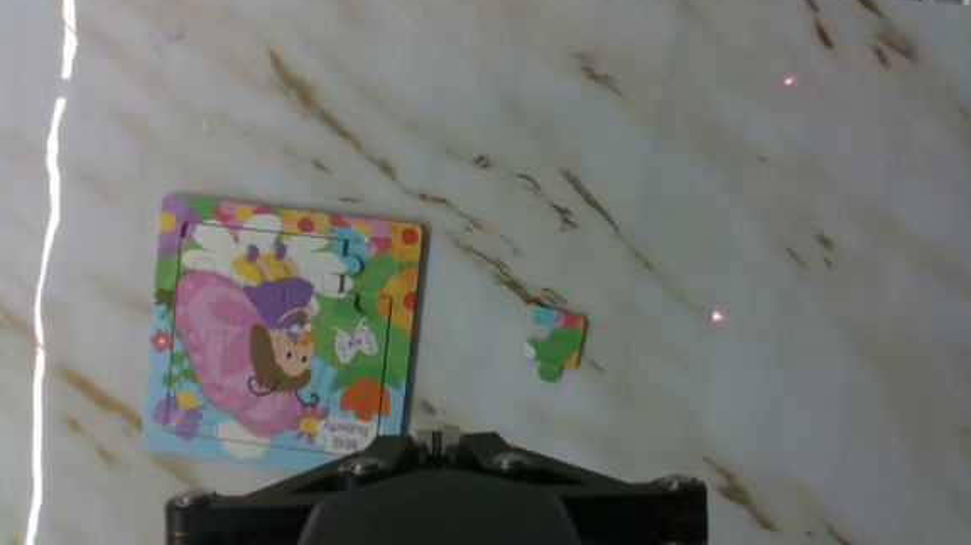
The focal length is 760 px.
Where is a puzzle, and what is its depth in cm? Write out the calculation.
Location: (289, 282)
Edge pixels: (153, 322), (408, 352)
Size in pixels = √((408 - 153)² + (352 - 322)²) = 257 px
Actual size ≈ 14.8 cm
Distance from the camera = focal length × actual size / size in pixels = 760 × 14.8 / 257 = 43.8 cm
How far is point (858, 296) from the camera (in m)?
0.408
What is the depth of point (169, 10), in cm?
42.5
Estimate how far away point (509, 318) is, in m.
0.424
